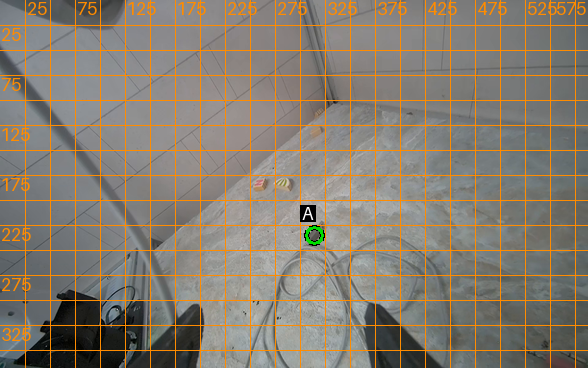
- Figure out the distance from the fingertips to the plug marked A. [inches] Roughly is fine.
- 11 inches
